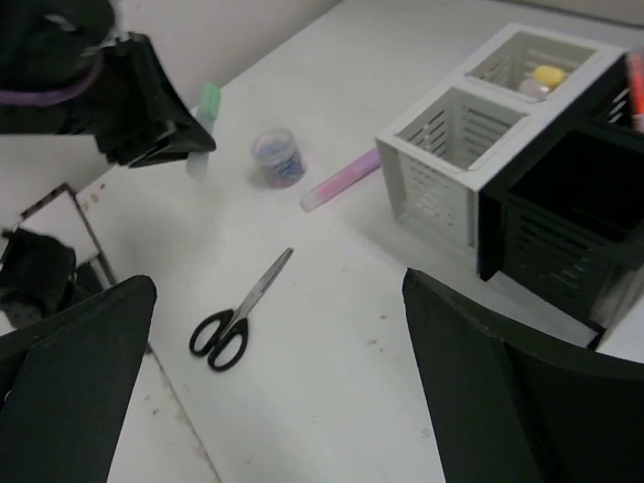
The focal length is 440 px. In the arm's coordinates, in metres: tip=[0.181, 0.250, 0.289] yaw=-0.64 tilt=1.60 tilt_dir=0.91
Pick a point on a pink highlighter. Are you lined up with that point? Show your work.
Pink highlighter: at (368, 162)
Spot straight below the gripper: (399, 467)
Offset right in the image ~ 0.023 m (measured parallel to the ground, though from here the point appears left of the landing spot)
Offset up in the image ~ 0.324 m
Image right, in the arm's axes = (cos(yaw), sin(yaw)) = (cos(-0.64), sin(-0.64)) = (0.802, -0.597)
Image up, in the arm's axes = (-sin(yaw), cos(yaw)) = (0.597, 0.802)
Move = offset right * image right + offset up * image up = 0.023 * (0.802, -0.597) + 0.324 * (0.597, 0.802) = (0.212, 0.246) m
Goal = tip + move = (0.181, 0.250) + (0.212, 0.246) = (0.393, 0.496) m
Length of the move = sqrt(0.212**2 + 0.246**2) = 0.325 m
Lined up (within 0.02 m)? 0.325 >= 0.02, so no
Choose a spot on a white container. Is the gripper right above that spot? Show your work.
White container: at (463, 131)
Spot straight below the gripper: (399, 467)
Offset right in the image ~ 0.121 m
Offset up in the image ~ 0.261 m
Image right, in the arm's axes = (cos(yaw), sin(yaw)) = (cos(-0.64), sin(-0.64)) = (0.802, -0.597)
Image up, in the arm's axes = (-sin(yaw), cos(yaw)) = (0.597, 0.802)
Move = offset right * image right + offset up * image up = 0.121 * (0.802, -0.597) + 0.261 * (0.597, 0.802) = (0.253, 0.137) m
Goal = tip + move = (0.181, 0.250) + (0.253, 0.137) = (0.434, 0.387) m
Length of the move = sqrt(0.253**2 + 0.137**2) = 0.288 m
Lined up (within 0.02 m)? 0.288 >= 0.02, so no
